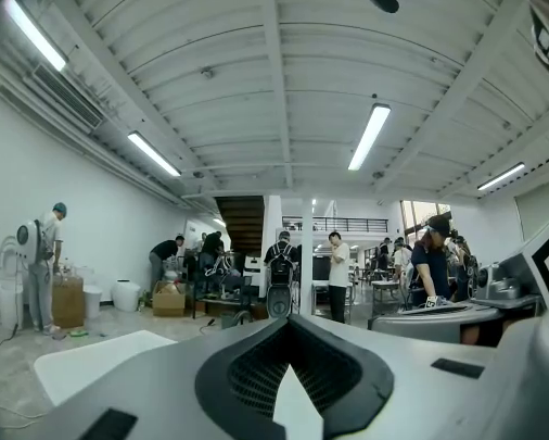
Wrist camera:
Prompt: Need depth of the spot at (258, 113) from the camera.
Response: 1.94 meters

Prompt: Can you measure the spot at (179, 285) to the spot at (209, 159)?
Response: 2.42 meters

Prompt: What's the distance from my viewpoint to the spot at (179, 285)?
Response: 2.79 meters

Prompt: The spot at (384, 156) or the spot at (307, 174), which one's closer?
Response: the spot at (384, 156)

